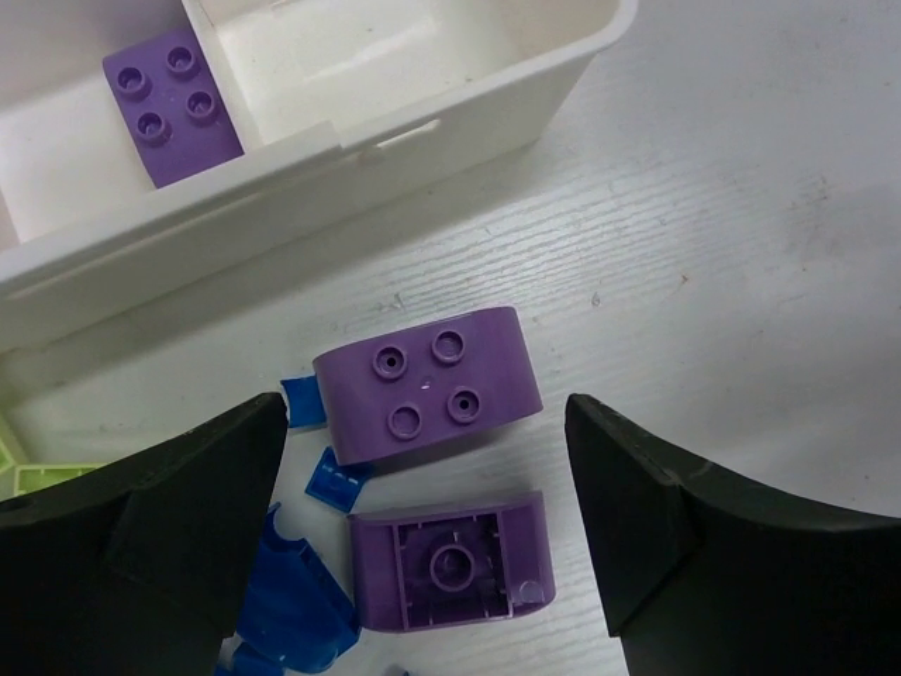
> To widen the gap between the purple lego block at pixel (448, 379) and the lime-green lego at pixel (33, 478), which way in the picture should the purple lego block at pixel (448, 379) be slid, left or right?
right
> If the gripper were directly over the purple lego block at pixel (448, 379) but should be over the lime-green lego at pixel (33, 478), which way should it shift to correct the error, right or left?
left
